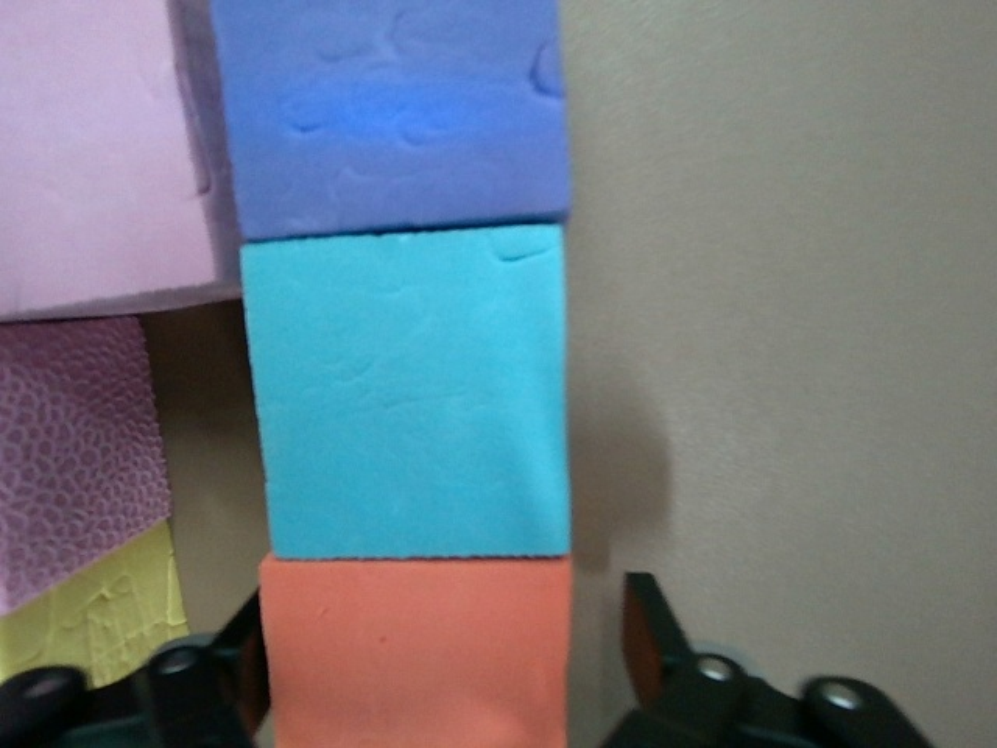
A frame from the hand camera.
For someone facing the camera, would it be right to tell them the pink block @ (84, 486) is on their left compared to the light blue block @ (407, 351)?
no
If the robot finishes with the light blue block @ (407, 351) and moves on to the pink block @ (84, 486), is its sideways motion in the image to the right or left?
left
Would turning the camera right swing it toward or away from the yellow block @ (105, 619)?
away from
Measuring distance in pixels from the image's bottom edge, which of the pink block @ (84, 486) or the orange block @ (393, 653) is closer?
the orange block
